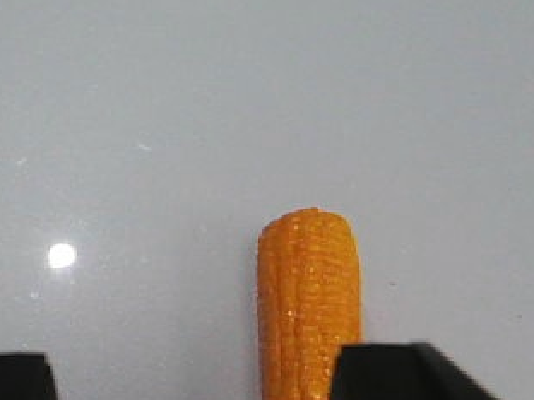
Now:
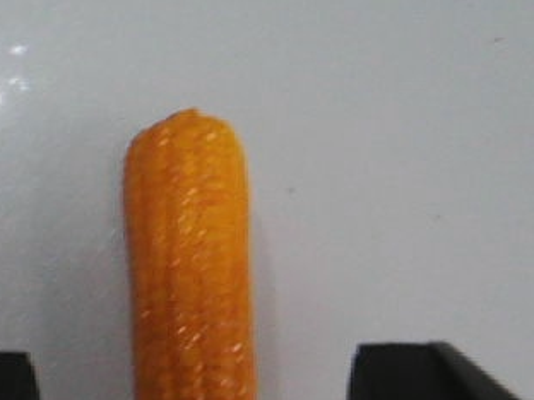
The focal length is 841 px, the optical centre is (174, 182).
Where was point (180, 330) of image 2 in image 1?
[306, 368]
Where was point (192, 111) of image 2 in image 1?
[316, 208]
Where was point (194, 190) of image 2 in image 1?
[318, 263]
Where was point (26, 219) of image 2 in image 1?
[174, 289]
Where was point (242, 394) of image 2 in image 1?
out of view
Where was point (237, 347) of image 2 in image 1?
hidden
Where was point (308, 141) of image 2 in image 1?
[407, 243]
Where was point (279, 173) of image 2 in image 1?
[382, 267]
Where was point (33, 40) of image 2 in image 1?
[183, 154]
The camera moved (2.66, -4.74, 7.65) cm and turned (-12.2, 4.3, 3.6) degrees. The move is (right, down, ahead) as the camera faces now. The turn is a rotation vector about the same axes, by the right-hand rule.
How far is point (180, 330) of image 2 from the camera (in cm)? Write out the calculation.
Match in image 1: (306, 368)
Lens distortion: small
Without the rotation = (306, 368) rotated by (12.2, -4.3, -3.6) degrees = (245, 179)
Disparity in y = 179 − 330 = -151 px
Pixels from centre = 179 − 182 = -3 px
Depth = (focal length × move down − pixels from centre × move ahead) / disparity = (841 × (-4.74) − (-3) × 7.65) / (-151) = (-3986.34 − (-22.95)) / (-151) = -3963.39 / (-151) = 26.2 cm
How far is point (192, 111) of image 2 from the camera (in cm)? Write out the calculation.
Match in image 1: (316, 208)
Lens distortion: small
Without the rotation = (316, 208) rotated by (12.2, -4.3, -3.6) degrees = (249, 21)
Disparity in y = 21 − 111 = -90 px
Pixels from centre = 21 − 182 = -161 px
Depth = (focal length × move down − pixels from centre × move ahead) / disparity = (841 × (-4.74) − (-161) × 7.65) / (-90) = (-3986.34 − (-1231.65)) / (-90) = -2754.69 / (-90) = 30.6 cm
